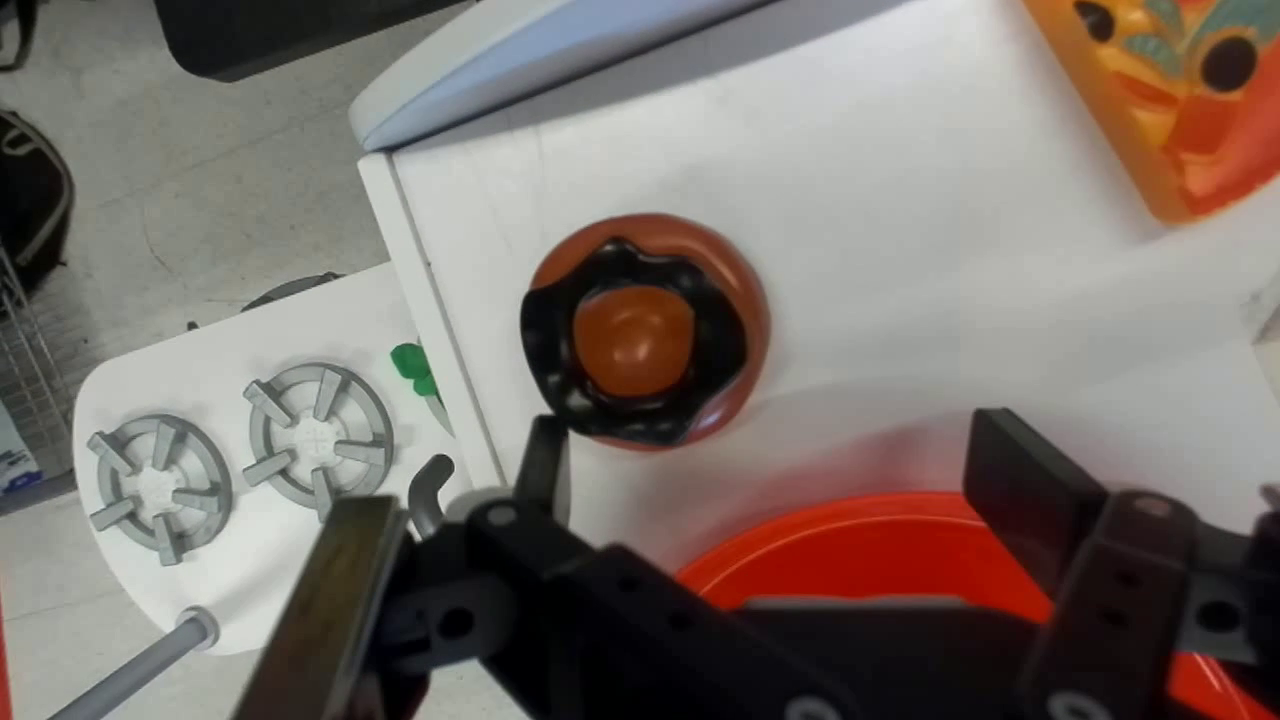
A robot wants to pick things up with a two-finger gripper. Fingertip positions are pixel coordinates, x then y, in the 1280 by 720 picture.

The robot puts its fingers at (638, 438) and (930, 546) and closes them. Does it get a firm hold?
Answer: No

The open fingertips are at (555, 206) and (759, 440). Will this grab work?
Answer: Yes

